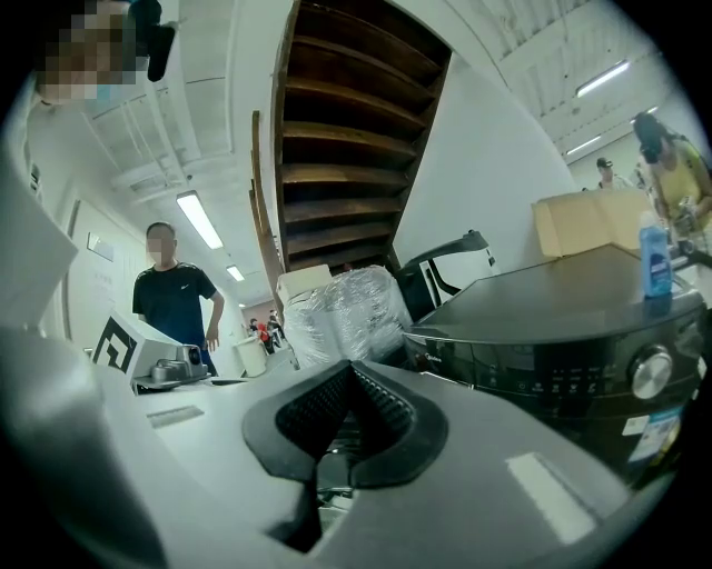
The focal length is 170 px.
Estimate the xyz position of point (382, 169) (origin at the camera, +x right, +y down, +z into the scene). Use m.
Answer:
(0.230, -0.946, 1.266)

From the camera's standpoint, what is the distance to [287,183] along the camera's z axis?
0.899 metres

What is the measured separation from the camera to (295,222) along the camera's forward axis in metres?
1.106

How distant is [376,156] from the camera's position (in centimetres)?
109.9

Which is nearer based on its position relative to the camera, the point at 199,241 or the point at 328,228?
the point at 328,228

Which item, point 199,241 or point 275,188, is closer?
point 275,188

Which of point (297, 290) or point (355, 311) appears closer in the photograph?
point (355, 311)

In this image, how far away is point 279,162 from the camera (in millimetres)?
785

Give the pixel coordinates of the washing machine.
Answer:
(556,323)

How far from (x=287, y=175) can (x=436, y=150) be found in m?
1.176

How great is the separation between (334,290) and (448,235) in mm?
1156

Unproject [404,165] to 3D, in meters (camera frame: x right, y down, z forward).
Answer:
(0.441, -1.037, 1.300)

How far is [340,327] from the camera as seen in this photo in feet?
2.057

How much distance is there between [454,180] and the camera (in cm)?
108.9

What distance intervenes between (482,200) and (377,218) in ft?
3.065

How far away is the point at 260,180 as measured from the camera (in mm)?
1114

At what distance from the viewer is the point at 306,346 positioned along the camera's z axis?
27.72 inches

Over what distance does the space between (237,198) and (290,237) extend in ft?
4.033
